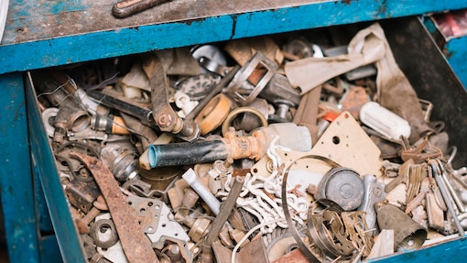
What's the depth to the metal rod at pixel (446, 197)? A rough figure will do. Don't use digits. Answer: One thousand fifty-six millimetres
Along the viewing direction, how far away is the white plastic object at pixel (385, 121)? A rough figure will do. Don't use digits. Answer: One thousand one hundred twenty-four millimetres
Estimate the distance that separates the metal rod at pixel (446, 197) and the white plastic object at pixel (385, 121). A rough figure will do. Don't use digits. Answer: One hundred twenty-six millimetres
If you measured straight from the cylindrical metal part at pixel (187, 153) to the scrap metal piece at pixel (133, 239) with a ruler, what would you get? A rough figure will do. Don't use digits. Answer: One hundred eight millimetres
